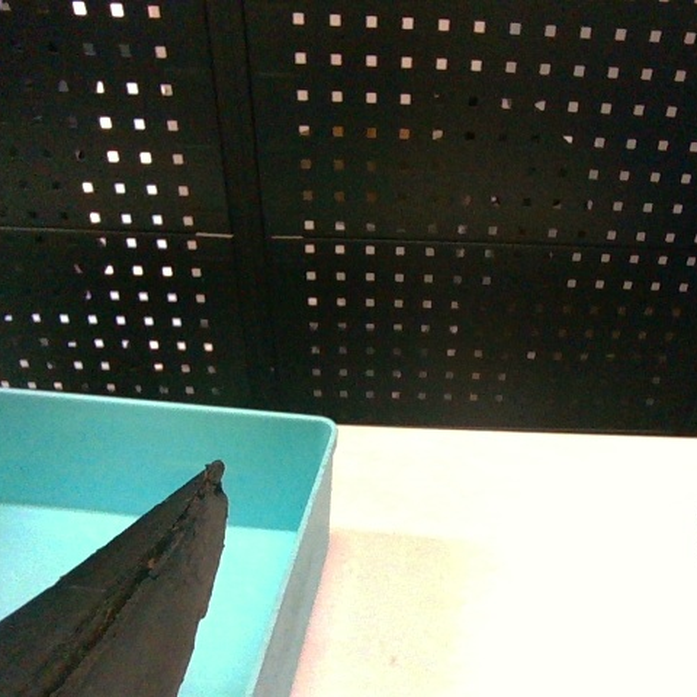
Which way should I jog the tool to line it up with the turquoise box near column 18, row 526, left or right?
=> Left, as far as I can tell.
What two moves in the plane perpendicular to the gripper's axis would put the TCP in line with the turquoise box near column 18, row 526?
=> Move 0.296 metres to the left and 0.239 metres down.
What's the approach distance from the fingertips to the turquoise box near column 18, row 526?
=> About 0.215 metres.
